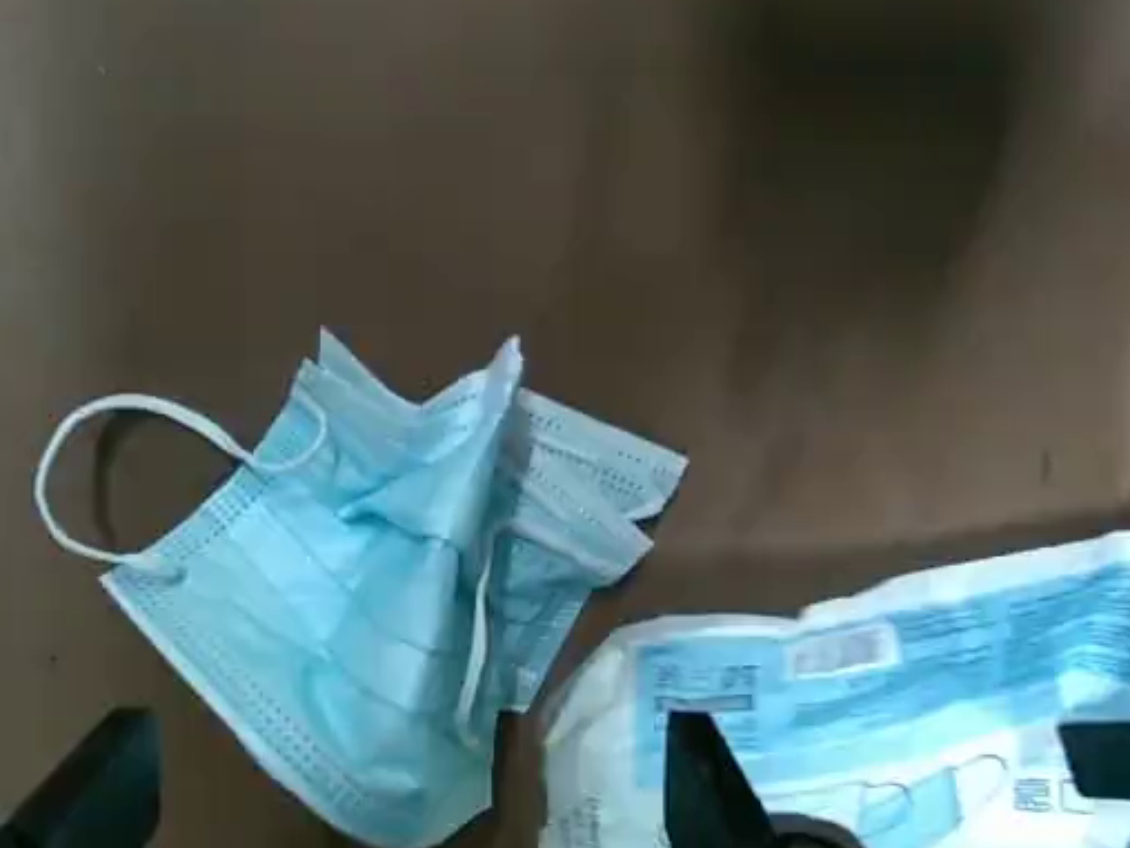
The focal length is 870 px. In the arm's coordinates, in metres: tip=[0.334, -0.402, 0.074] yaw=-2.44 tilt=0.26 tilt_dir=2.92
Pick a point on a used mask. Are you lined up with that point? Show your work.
Used mask: pixel (394, 590)
Spot straight below the gripper: (406, 660)
Error right in the image ~ -0.001 m
Error up in the image ~ 0.008 m
Image right, in the arm's axes = (cos(yaw), sin(yaw)) = (cos(-2.44), sin(-2.44)) = (-0.764, -0.645)
Image up, in the arm's axes = (-sin(yaw), cos(yaw)) = (0.645, -0.764)
Move = error right * image right + error up * image up = -0.001 * (-0.764, -0.645) + 0.008 * (0.645, -0.764) = (0.006, -0.005) m
Goal = tip + move = (0.334, -0.402) + (0.006, -0.005) = (0.340, -0.407) m
Length of the move = sqrt(0.006**2 + (-0.005)**2) = 0.008 m
Lined up (within 0.02 m)? 0.008 < 0.02, so yes
